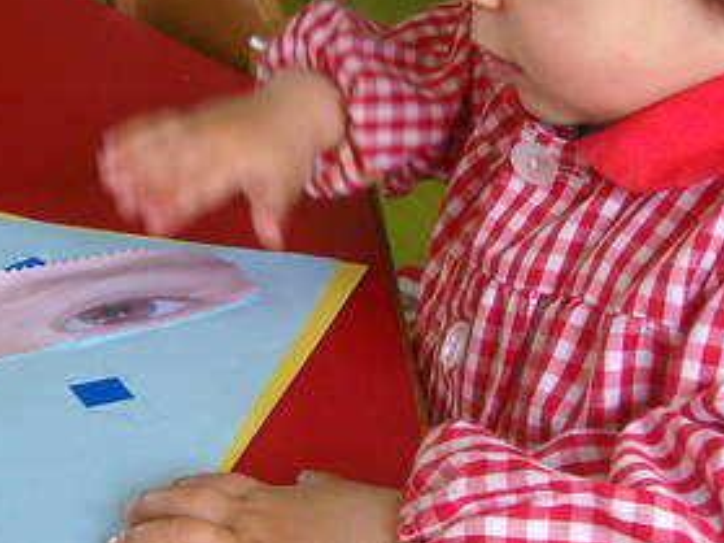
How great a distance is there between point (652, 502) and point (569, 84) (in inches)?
7.8

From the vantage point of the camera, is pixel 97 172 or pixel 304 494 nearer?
pixel 304 494

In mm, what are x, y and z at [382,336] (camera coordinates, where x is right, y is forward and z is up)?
(10, 711, -30)

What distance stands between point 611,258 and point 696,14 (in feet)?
0.40

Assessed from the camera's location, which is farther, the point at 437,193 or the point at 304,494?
the point at 437,193

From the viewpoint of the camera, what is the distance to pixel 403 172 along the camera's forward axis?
91 cm

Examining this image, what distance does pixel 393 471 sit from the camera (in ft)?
1.98

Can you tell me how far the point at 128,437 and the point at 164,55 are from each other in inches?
20.0

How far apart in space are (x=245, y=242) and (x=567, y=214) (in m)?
0.18

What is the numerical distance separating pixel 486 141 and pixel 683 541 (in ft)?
1.21

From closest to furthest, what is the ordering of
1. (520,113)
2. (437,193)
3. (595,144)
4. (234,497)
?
(234,497), (595,144), (520,113), (437,193)

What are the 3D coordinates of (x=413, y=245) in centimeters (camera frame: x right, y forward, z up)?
(7, 220, 4)

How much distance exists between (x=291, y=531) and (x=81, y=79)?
1.82ft

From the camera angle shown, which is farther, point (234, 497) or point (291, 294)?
point (291, 294)

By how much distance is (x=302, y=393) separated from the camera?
0.66 meters

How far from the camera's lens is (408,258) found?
2139 mm

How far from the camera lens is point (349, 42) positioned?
2.97 feet

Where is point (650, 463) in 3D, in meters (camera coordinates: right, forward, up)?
(0.10, 0.55, -0.07)

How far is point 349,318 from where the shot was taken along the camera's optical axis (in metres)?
0.73

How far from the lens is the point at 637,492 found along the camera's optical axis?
529mm

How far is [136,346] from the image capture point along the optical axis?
2.23 feet

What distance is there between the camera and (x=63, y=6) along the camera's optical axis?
117 centimetres

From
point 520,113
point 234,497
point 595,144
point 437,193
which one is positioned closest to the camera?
point 234,497
